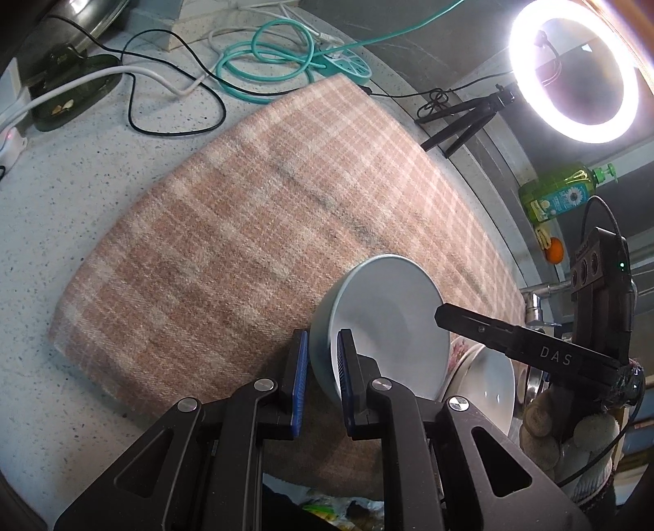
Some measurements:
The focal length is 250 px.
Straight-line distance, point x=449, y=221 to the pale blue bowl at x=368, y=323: 223 mm.
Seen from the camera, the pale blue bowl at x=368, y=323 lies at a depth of 177 mm.
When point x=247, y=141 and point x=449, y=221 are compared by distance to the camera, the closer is point x=247, y=141.
